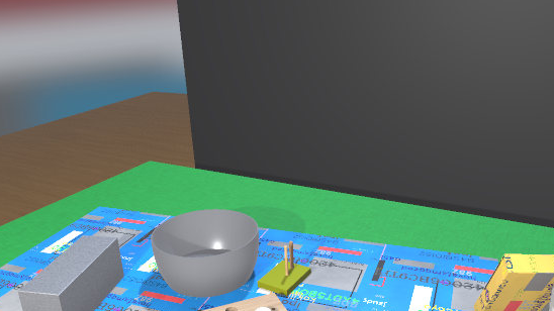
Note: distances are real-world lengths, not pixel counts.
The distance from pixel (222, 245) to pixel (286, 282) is 13.7 cm.
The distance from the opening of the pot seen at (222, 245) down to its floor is 5.8 cm.
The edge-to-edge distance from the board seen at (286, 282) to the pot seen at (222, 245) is 1.4 cm.
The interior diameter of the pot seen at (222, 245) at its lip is 13.9 cm.
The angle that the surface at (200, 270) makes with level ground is 86 degrees.
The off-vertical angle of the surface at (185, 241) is 15 degrees.
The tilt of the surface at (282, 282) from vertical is 89 degrees.
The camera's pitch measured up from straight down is 72 degrees.
